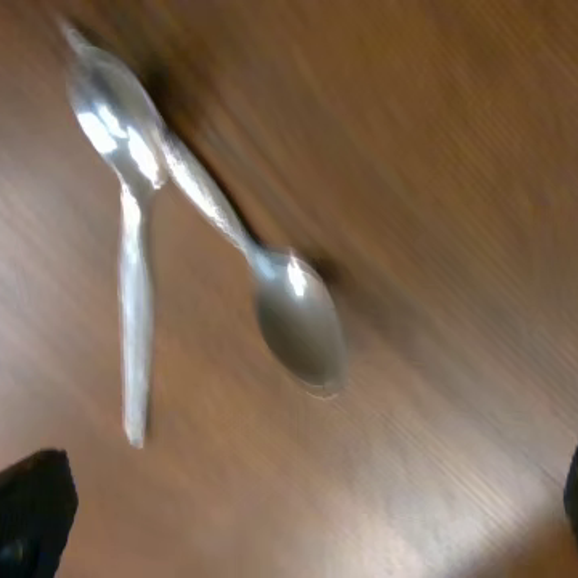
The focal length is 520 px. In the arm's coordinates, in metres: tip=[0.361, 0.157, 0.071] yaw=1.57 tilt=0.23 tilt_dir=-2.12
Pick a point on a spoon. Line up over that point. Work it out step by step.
Spoon: at (118, 114)
Going straight down, the gripper lands at: (370, 315)
Offset right in the picture ≈ -0.076 m
Offset up in the picture ≈ 0.061 m
Picture right, in the arm's axes = (cos(yaw), sin(yaw)) = (cos(1.57), sin(1.57)) = (0.001, 1.000)
Picture up, in the arm's axes = (-sin(yaw), cos(yaw)) = (-1.000, 0.001)
Move = offset right × picture right + offset up × picture up = -0.076 × (0.001, 1.000) + 0.061 × (-1.000, 0.001) = (-0.061, -0.076) m
New position = tip + move = (0.361, 0.157) + (-0.061, -0.076) = (0.300, 0.081) m
Length of the move = √((-0.061)² + (-0.076)²) = 0.097 m
Lined up before the move (within 0.02 m)? 0.097 ≥ 0.02, so no
